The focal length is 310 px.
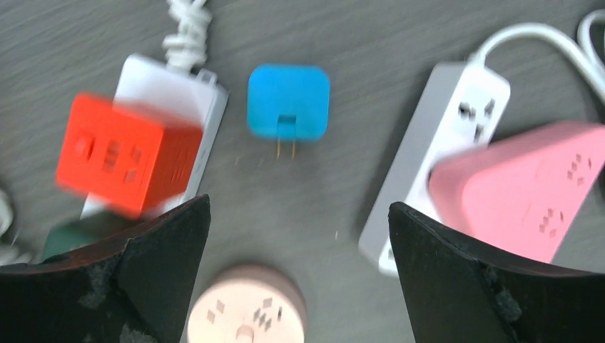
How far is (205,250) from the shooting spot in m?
0.282

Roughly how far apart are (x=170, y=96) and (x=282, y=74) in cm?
8.7

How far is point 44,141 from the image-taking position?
0.281 meters

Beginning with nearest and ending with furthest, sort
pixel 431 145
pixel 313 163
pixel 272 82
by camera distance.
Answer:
pixel 431 145, pixel 272 82, pixel 313 163

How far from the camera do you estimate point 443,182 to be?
8.01 inches

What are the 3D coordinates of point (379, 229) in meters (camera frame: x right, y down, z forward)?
(0.057, 0.043, 0.233)

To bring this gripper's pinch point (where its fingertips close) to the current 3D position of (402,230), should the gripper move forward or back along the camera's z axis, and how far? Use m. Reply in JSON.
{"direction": "back", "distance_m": 0.021}

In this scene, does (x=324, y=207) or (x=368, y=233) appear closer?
(x=368, y=233)

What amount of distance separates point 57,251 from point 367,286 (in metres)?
0.234

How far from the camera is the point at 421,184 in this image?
0.217 meters

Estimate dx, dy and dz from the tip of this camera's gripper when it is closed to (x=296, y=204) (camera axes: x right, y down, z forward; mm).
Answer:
(-4, 11, 122)

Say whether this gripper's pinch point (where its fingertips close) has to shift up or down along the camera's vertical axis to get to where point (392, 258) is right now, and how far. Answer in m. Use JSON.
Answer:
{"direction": "down", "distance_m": 0.046}

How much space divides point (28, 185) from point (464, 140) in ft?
1.246

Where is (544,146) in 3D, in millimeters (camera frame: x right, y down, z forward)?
(161, -18, 205)

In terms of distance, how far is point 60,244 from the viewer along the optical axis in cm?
19.2

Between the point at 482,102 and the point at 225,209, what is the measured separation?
0.220 m

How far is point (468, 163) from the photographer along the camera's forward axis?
8.03 inches

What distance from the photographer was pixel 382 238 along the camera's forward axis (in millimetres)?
227

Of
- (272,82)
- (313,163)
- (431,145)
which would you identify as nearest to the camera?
(431,145)

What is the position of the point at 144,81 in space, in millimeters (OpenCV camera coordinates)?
(-123, -70, 236)

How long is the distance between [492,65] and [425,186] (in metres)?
0.120

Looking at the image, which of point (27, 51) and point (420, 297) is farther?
point (27, 51)

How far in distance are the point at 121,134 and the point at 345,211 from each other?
17.8 centimetres

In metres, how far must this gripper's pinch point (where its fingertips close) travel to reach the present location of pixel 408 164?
0.113

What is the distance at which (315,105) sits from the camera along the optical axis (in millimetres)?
243

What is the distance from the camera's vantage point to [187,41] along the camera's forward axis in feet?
0.772
